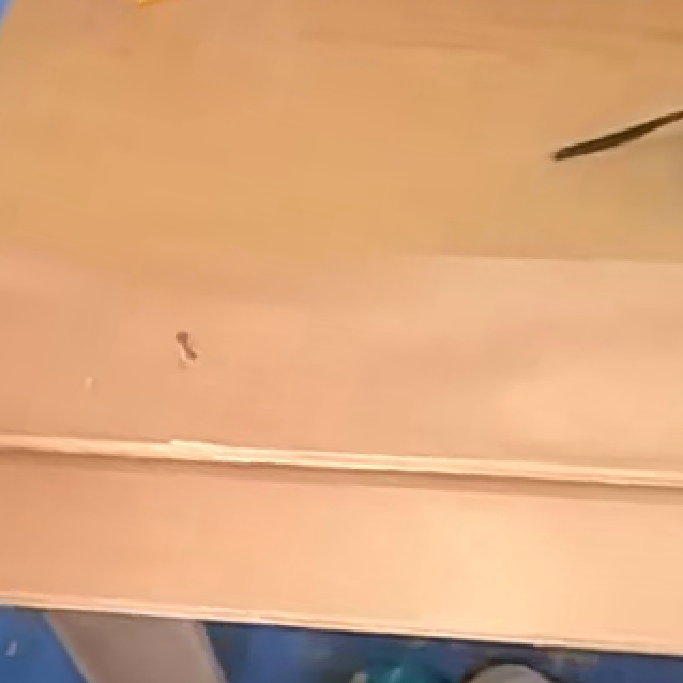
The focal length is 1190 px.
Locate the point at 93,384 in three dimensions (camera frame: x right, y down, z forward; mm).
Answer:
(-139, 24, 669)

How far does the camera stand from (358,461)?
0.657 metres

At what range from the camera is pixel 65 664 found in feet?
4.089

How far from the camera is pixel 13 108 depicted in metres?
0.885

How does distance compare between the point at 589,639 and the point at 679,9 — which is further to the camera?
the point at 679,9

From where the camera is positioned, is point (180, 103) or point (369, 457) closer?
point (369, 457)

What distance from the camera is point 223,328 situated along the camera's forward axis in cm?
70.4

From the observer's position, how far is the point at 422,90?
0.871m

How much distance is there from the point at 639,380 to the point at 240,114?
382mm

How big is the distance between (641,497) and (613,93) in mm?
322

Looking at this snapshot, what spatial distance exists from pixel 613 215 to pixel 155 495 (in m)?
0.353

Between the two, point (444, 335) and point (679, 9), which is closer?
point (444, 335)

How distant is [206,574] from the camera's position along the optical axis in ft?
2.111

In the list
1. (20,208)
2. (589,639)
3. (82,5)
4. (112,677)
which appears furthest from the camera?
(112,677)

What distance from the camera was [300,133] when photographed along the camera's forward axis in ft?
2.875

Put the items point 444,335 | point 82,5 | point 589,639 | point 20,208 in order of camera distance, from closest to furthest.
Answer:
point 589,639, point 444,335, point 20,208, point 82,5

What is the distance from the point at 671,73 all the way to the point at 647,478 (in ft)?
1.109

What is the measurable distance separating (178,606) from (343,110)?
1.322 ft

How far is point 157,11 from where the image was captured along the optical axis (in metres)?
0.934

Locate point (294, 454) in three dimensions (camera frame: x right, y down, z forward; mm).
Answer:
(-26, 63, 659)

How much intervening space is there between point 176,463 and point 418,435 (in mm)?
137

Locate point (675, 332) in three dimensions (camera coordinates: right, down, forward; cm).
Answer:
(19.1, -0.5, 67.7)

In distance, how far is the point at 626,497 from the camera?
63.7 centimetres
